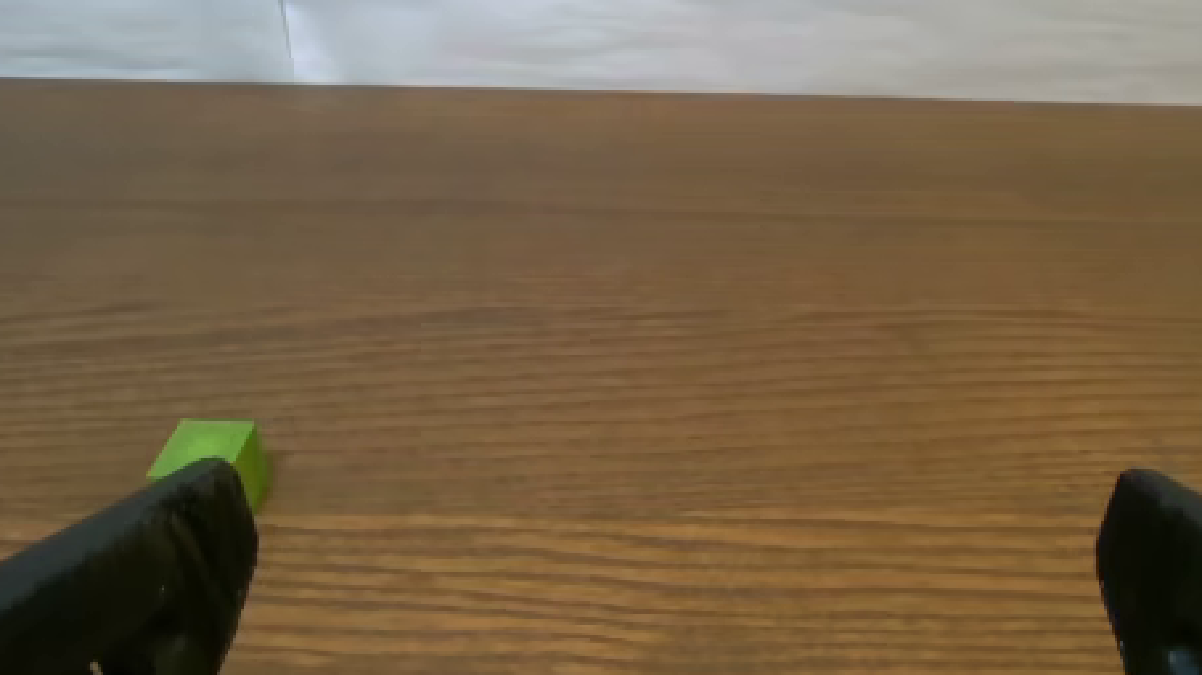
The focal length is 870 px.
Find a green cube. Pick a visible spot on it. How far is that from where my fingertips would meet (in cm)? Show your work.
Where the fingertips would meet: at (673, 513), depth ≈ 9.9 cm
Green cube: at (207, 438), depth ≈ 30.4 cm
Forward = object depth − fingertip depth = 30.4 − 9.9 = 20.5 cm
Right of the fingertips ≈ -16.3 cm
Down from the fingertips ≈ 3.7 cm
Distance = √(forward² + right² + down²) = √(20.5² + (-16.3)² + 3.7²) = 26.5 cm
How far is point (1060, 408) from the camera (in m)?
0.370
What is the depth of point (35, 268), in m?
0.427
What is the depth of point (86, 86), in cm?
61.0
